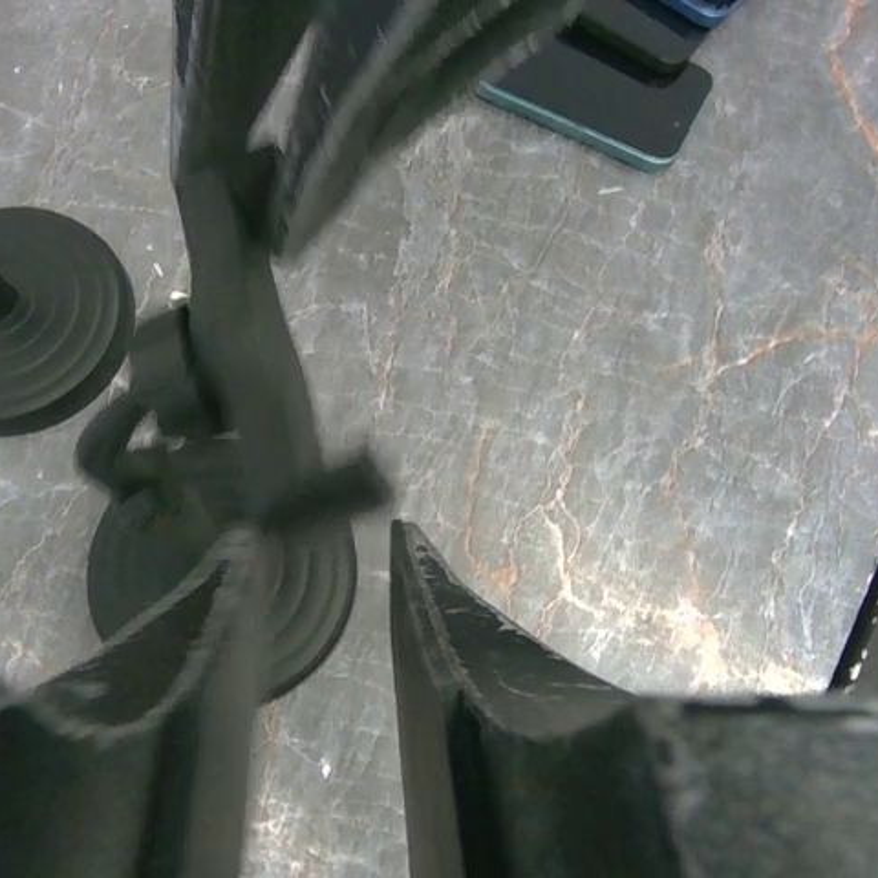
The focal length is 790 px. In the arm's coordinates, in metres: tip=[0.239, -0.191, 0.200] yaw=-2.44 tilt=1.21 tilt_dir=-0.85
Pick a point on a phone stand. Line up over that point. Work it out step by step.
Phone stand: pixel (11, 302)
Spot straight below the gripper: (334, 540)
Offset right in the picture ≈ -0.156 m
Offset up in the picture ≈ 0.144 m
Picture right, in the arm's axes = (cos(yaw), sin(yaw)) = (cos(-2.44), sin(-2.44)) = (-0.764, -0.645)
Picture up, in the arm's axes = (-sin(yaw), cos(yaw)) = (0.645, -0.764)
Move = offset right · picture right + offset up · picture up = -0.156 · (-0.764, -0.645) + 0.144 · (0.645, -0.764) = (0.212, -0.009) m
Goal = tip + move = (0.239, -0.191) + (0.212, -0.009) = (0.451, -0.200) m
Distance to move = √(0.212² + (-0.009)²) = 0.212 m
Already lined up (within 0.02 m)? 0.212 ≥ 0.02, so no
